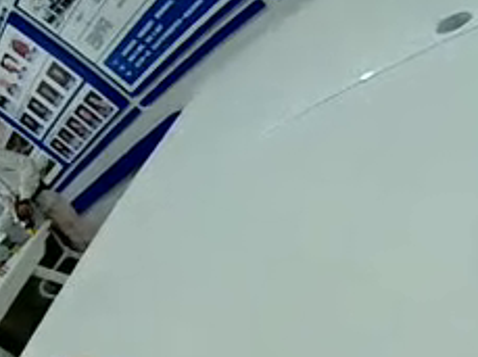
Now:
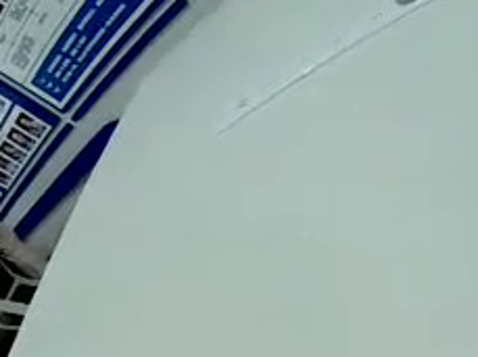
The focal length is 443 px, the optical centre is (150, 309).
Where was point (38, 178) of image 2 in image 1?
[101, 156]
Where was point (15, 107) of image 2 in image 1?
[85, 85]
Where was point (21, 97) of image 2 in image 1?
[93, 75]
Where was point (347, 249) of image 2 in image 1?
[346, 249]
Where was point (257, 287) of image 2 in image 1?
[266, 274]
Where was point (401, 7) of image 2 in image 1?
[441, 35]
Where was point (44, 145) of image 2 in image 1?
[110, 125]
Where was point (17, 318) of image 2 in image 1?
[60, 289]
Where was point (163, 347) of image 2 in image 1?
[179, 319]
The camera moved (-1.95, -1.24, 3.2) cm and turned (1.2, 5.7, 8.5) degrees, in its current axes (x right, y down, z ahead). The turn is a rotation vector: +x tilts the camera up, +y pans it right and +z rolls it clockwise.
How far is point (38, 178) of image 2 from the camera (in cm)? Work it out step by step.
Match in image 1: (101, 156)
Lens distortion: too large to triangulate
Depth ≈ 321.2 cm
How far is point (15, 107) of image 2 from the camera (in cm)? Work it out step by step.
Match in image 1: (85, 85)
Lens distortion: too large to triangulate
Depth ≈ 261.4 cm
